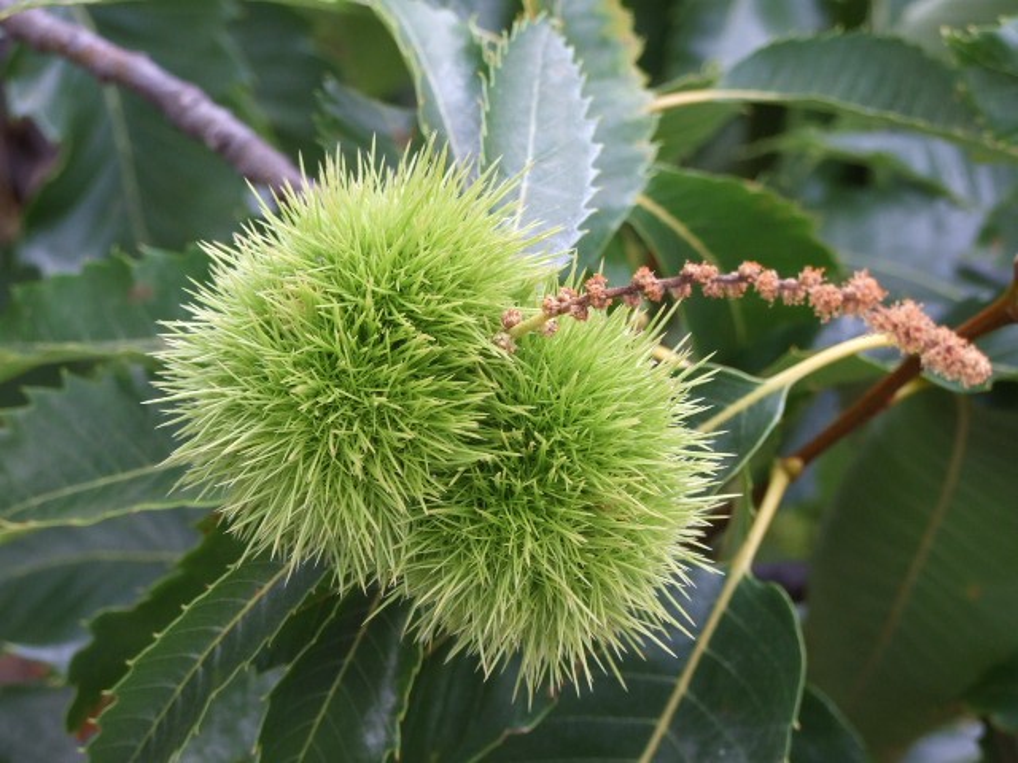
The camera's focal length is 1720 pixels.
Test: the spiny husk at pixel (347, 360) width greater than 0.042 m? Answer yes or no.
Yes.

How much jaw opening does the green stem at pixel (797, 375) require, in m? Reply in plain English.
0.003 m, roughly.

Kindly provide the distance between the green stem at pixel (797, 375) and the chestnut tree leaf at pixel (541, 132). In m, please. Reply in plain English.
Estimated: 0.057 m.

